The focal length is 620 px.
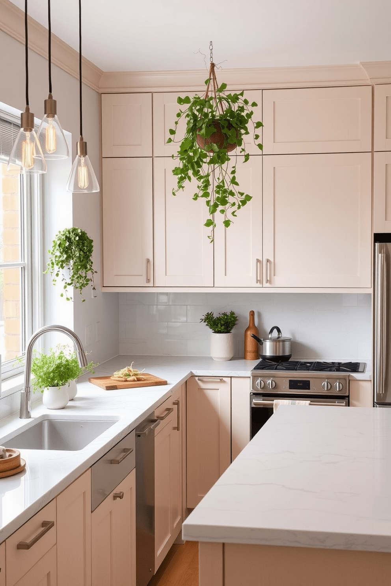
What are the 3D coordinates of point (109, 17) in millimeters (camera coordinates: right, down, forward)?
(-402, -1294, 2912)

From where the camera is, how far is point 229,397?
3730 mm

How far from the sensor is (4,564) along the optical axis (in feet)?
5.13

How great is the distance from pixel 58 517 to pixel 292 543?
2.90 ft

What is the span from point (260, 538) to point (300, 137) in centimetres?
292

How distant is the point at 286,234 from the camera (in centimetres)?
382

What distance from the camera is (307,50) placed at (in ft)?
11.3

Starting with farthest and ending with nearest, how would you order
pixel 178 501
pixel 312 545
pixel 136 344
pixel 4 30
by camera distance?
pixel 136 344, pixel 178 501, pixel 4 30, pixel 312 545

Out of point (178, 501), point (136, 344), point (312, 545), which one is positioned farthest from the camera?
point (136, 344)

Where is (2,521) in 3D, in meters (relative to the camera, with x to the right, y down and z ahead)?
(-0.49, 0.58, 1.58)

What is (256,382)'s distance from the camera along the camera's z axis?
12.0 feet

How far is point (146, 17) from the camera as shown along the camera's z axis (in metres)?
2.91

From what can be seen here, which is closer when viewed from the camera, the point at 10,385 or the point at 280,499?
the point at 280,499

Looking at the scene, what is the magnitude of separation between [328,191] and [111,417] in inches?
77.0

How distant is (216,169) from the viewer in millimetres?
3852

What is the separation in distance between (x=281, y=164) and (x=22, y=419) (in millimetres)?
2160

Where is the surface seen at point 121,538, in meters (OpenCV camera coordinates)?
(-0.30, 1.01, 2.54)

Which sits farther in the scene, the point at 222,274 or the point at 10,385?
the point at 222,274

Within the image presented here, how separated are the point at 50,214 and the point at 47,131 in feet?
6.24

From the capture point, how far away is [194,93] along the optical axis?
3.84 metres

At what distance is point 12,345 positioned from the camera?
3.16 metres

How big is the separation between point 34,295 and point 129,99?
1.42 m

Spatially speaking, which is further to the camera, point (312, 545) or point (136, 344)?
point (136, 344)
